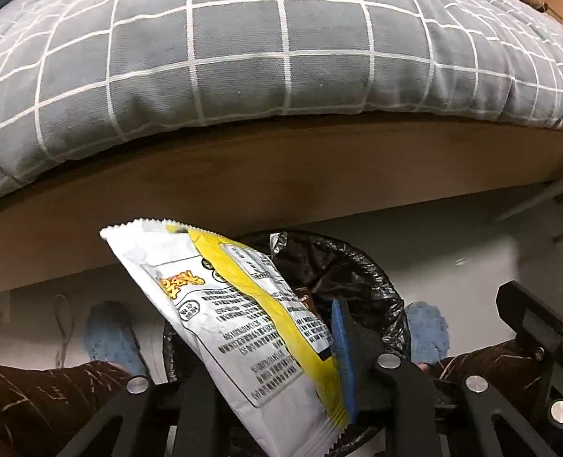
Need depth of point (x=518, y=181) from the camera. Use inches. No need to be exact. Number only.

15

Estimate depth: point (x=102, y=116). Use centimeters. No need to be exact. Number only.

12

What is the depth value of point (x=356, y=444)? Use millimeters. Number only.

240

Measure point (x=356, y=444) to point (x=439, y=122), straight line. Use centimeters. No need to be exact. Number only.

33

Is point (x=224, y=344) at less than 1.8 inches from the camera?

Nope

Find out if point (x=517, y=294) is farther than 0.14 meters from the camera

Nope

